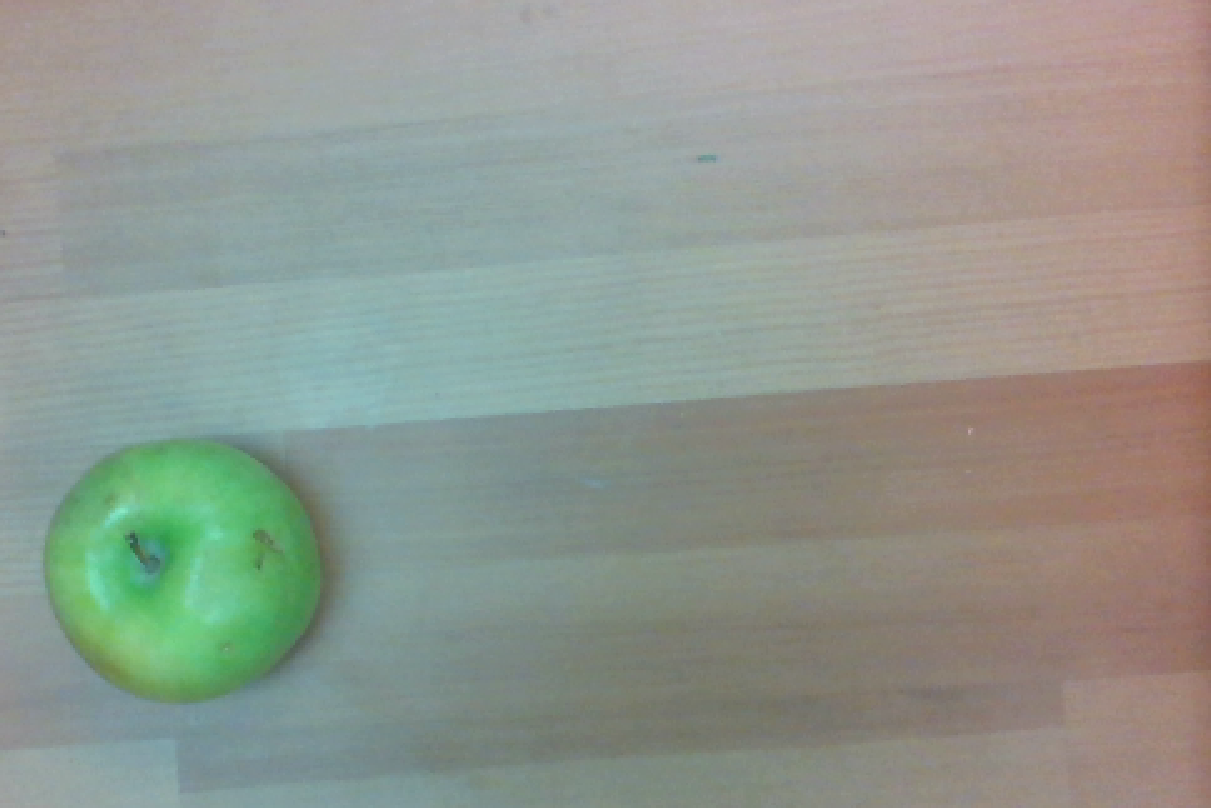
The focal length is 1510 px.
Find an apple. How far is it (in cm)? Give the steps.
Location: (178, 549)
Opposite edges: (64, 627), (301, 508)
Apparent size = sqrt((301 - 64)^2 + (627 - 508)^2) = 265 px
Actual size ≈ 7.2 cm
Distance from the camera = focal length * actual size / apparent size = 1510 * 7.2 / 265 = 41.0 cm
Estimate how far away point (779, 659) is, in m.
0.44
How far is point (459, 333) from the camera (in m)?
0.44
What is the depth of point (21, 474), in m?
0.45
